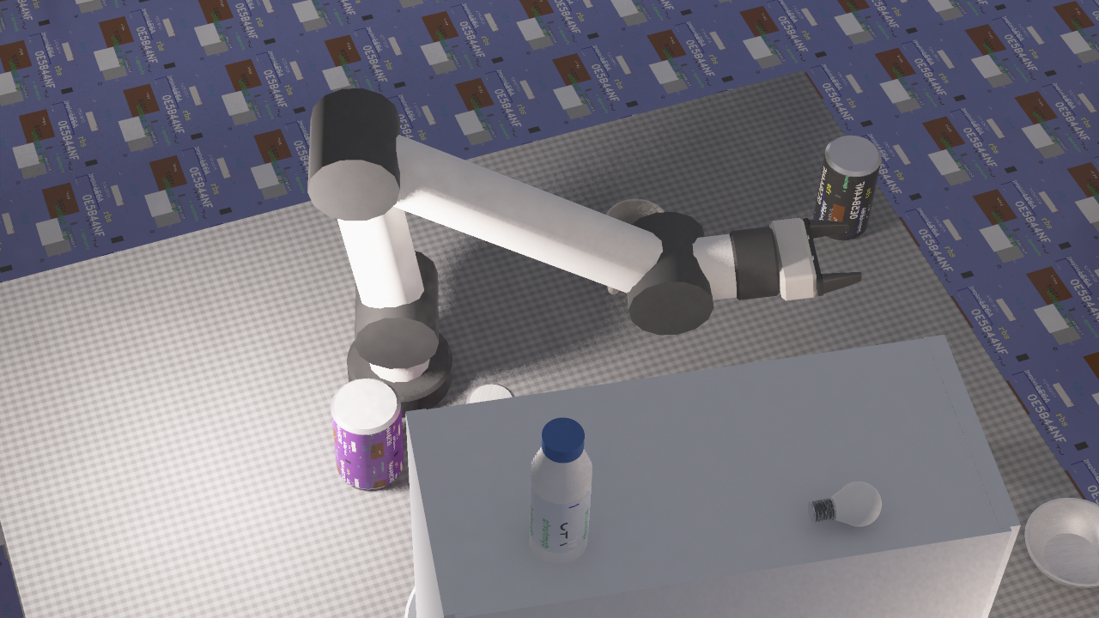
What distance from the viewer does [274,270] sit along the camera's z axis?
2448 millimetres

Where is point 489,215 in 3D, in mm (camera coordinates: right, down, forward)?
(-60, -95, 2098)

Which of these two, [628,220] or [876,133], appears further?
[876,133]

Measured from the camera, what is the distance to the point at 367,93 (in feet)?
6.77

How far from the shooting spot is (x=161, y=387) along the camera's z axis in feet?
7.66

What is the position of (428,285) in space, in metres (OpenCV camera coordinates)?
(-0.130, -0.026, 2.245)

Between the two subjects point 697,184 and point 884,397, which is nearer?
point 884,397

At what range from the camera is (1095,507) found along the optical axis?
2223mm

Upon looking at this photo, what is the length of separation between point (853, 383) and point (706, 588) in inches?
8.74

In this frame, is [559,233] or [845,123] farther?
[845,123]

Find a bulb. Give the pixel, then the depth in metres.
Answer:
(848, 505), 1.543 metres

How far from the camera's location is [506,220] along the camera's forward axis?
82.91 inches

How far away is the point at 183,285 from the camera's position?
2431 mm

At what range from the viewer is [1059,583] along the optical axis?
7.125 ft

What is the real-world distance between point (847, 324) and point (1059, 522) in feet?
1.13

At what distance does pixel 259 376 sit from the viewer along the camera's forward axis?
234.9 cm

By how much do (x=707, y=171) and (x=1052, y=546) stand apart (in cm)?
64.4

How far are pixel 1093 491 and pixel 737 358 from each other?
1.04m
